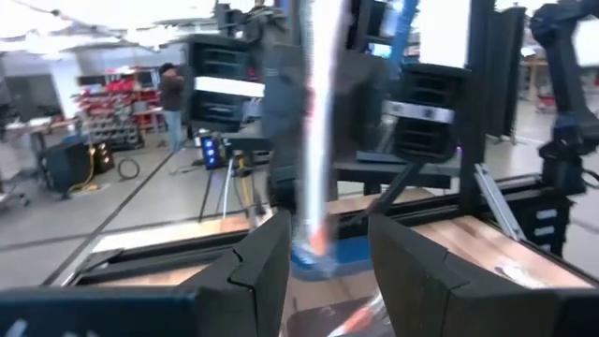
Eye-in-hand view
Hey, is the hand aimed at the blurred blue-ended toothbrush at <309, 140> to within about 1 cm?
No.
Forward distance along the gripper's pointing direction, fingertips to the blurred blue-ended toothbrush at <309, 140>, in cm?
About 3.3 cm.
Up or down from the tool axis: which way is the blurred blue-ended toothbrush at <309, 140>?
Up.
